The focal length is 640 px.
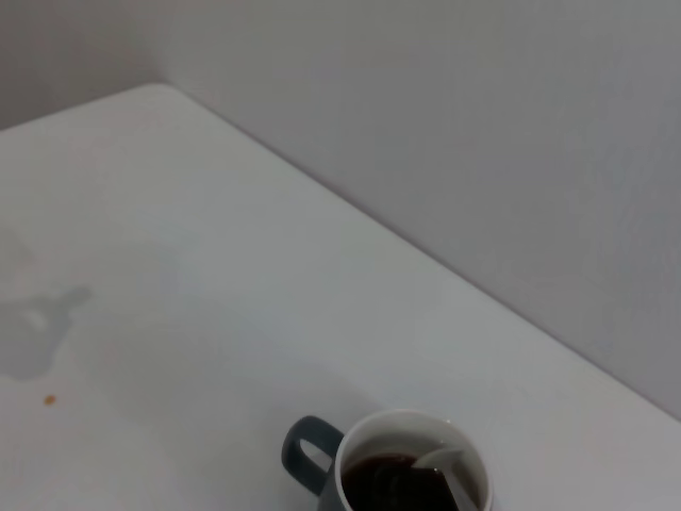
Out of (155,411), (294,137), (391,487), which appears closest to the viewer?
(391,487)

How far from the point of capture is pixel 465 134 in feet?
1.476

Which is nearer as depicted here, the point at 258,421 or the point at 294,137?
the point at 258,421

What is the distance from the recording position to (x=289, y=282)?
1.733ft

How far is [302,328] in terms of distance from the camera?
0.493 metres

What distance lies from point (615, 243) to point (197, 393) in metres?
0.294

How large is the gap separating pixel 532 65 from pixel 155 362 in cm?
31.7

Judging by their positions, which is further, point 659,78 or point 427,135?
point 427,135

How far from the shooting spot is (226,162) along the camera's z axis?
2.118ft

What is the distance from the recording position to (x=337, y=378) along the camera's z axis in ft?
1.512

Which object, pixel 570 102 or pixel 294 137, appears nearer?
pixel 570 102

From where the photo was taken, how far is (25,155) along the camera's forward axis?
62.2cm

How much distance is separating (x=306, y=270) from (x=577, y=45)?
0.274 m

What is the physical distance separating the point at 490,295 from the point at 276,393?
0.650 ft

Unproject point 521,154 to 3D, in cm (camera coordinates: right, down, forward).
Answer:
(11.5, -6.7, 42.6)

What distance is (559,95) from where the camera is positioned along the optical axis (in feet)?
1.260

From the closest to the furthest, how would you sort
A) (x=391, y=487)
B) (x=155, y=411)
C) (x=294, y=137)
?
(x=391, y=487) < (x=155, y=411) < (x=294, y=137)

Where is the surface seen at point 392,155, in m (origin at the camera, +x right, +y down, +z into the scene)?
(0.036, -0.081, 0.518)

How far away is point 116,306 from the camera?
1.618 ft

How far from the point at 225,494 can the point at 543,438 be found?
0.214m

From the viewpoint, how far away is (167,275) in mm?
522

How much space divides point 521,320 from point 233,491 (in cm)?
26.0

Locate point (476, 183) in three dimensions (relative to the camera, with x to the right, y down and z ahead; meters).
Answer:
(0.093, -0.053, 0.468)
